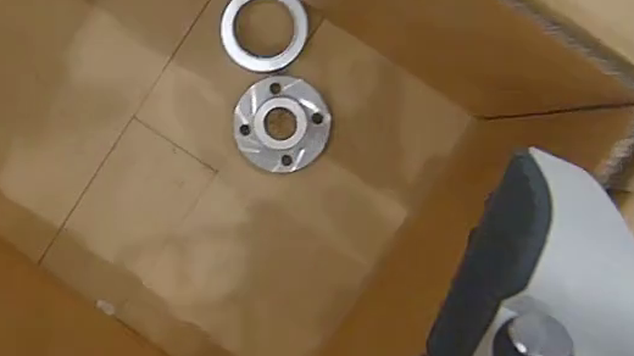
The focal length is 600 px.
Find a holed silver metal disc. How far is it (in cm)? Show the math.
Position in the image: (279, 117)
Opposite edges: (282, 74), (282, 172)
Size in the image = 172 - 74 = 98 px
Physical size: about 5.6 cm
Depth = focal length * physical size / size in the image = 600 * 5.6 / 98 = 34.3 cm
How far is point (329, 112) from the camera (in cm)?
34.6
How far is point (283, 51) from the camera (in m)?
0.34
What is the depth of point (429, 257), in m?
0.28
